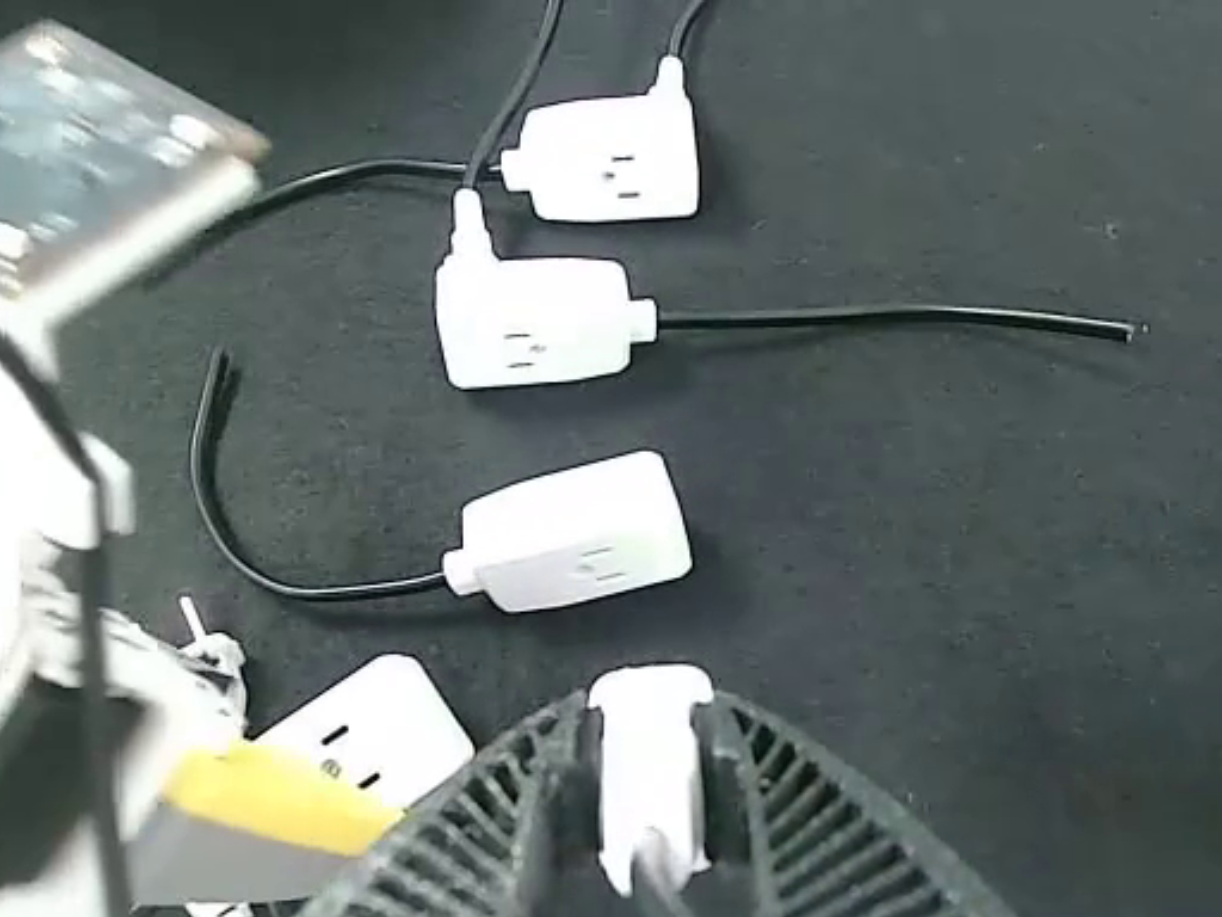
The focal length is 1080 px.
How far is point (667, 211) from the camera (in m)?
0.304
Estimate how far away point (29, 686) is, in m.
0.144
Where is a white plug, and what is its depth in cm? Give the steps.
Location: (652, 774)
Edges: (599, 783), (701, 776)
Span in pixels = √((701 - 599)² + (783 - 776)²) = 102 px
True span ≈ 1.1 cm
Distance = focal length × true span / span in pixels = 1080 × 1.1 / 102 = 11.6 cm
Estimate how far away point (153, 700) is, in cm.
16.3
